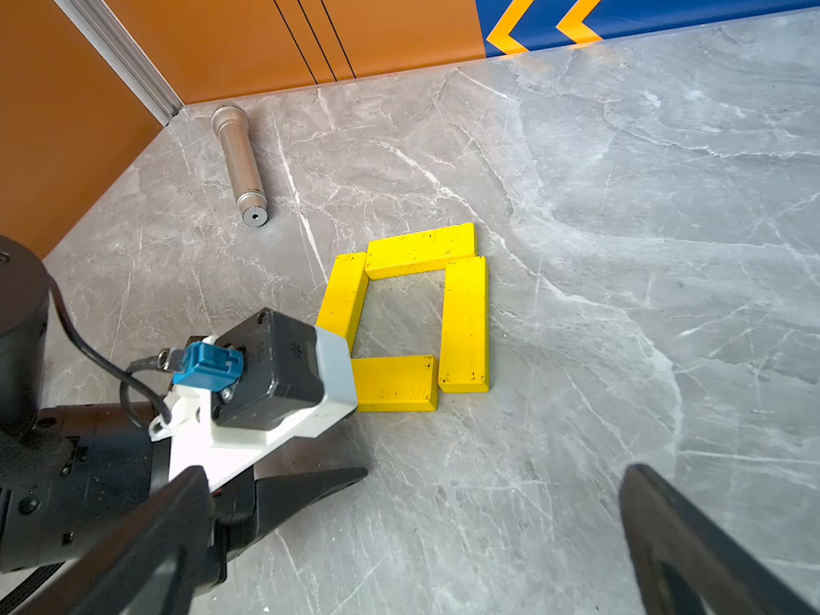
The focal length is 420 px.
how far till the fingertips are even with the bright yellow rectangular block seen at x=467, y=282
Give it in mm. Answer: About 194 mm along the axis.
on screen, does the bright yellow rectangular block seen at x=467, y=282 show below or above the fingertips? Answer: In the photo, the bright yellow rectangular block seen at x=467, y=282 is above the fingertips.
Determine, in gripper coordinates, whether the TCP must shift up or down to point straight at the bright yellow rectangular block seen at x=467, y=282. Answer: Move down.
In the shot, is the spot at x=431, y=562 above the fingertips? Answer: No.
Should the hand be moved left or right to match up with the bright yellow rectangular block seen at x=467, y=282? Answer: I'm going with right.
